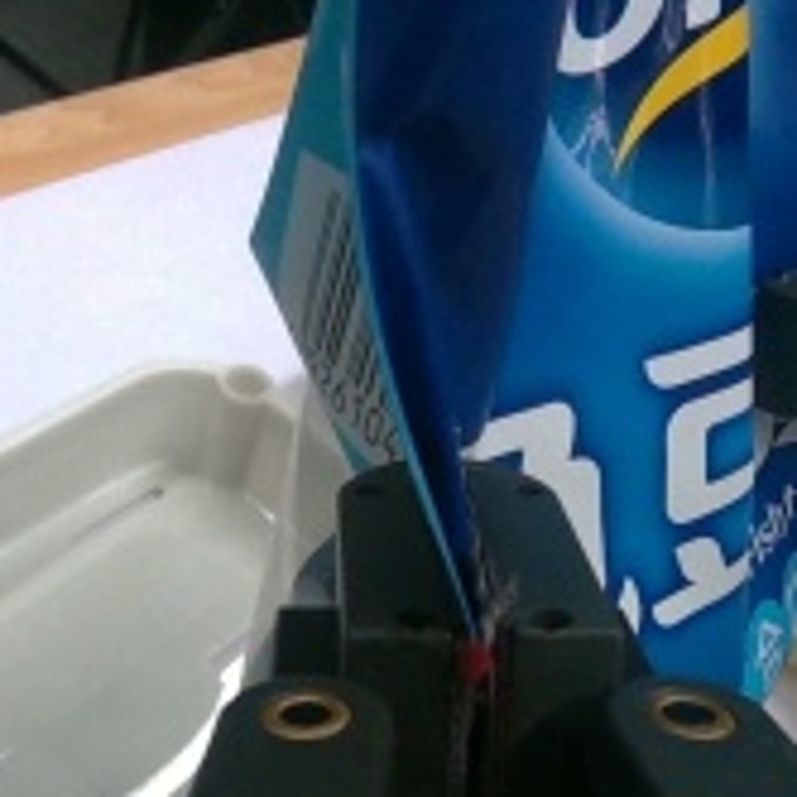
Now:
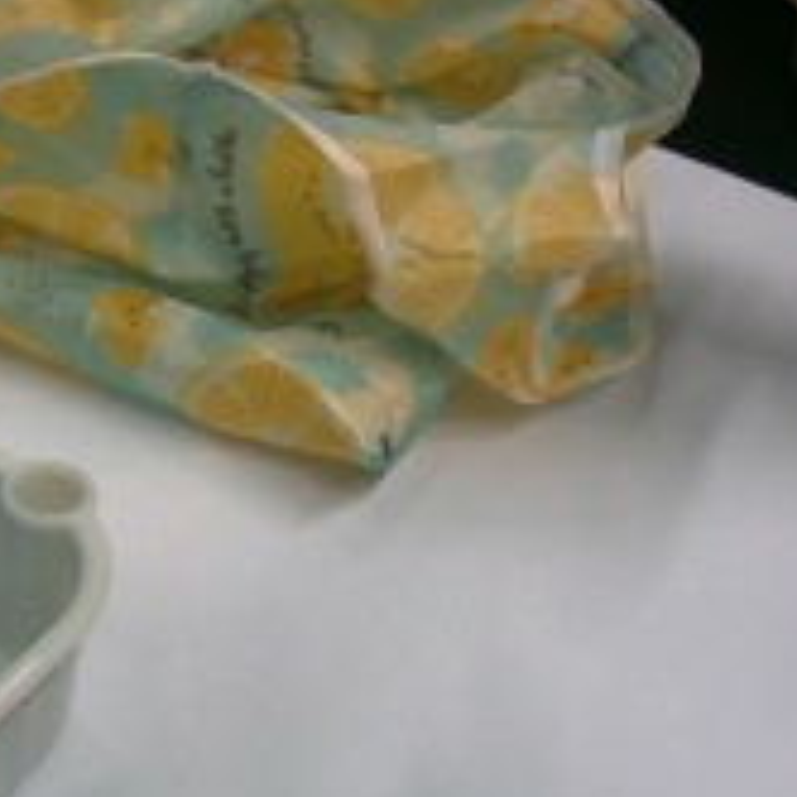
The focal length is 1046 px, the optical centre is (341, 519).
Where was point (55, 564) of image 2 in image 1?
hidden
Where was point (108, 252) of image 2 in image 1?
hidden
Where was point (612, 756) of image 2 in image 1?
out of view
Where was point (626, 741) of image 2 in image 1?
out of view
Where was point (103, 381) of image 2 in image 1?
hidden
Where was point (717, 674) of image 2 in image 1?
out of view
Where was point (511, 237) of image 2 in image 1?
out of view
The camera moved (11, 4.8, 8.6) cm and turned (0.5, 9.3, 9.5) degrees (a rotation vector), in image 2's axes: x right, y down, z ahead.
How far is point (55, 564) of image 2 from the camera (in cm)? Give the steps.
In image 1: hidden, so can't triangulate
Depth: about 18.1 cm
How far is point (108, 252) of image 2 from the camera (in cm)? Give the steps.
In image 1: hidden, so can't triangulate
Depth: about 26.6 cm
